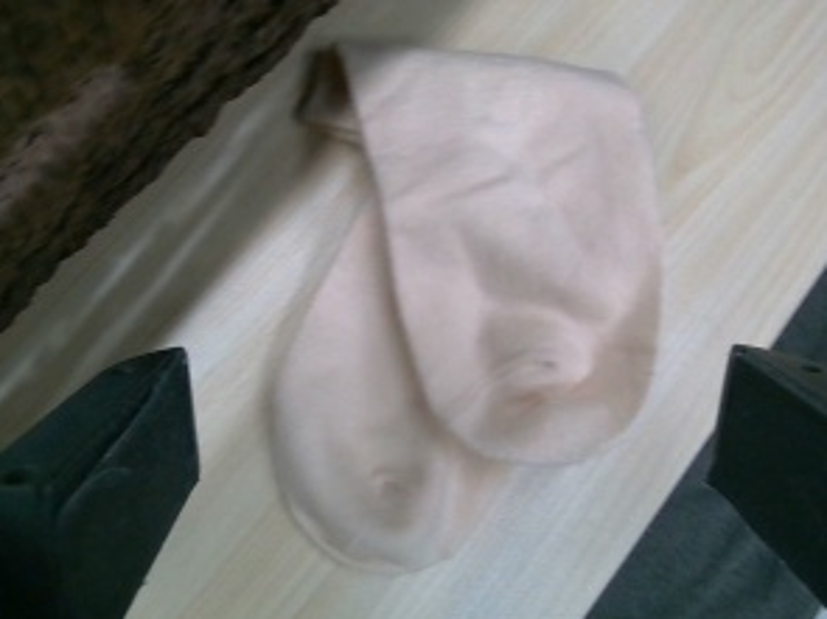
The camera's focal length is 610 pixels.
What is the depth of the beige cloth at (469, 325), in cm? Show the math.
True size ~ 16.2 cm
Opposite edges: (445, 555), (499, 57)
Size in pixels = sqrt((499 - 445)**2 + (555 - 57)**2) = 501 px
Distance = focal length * true size / size in pixels = 610 * 16.2 / 501 = 19.7 cm
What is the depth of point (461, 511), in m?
0.194
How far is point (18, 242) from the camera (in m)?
0.124
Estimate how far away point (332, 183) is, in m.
0.184
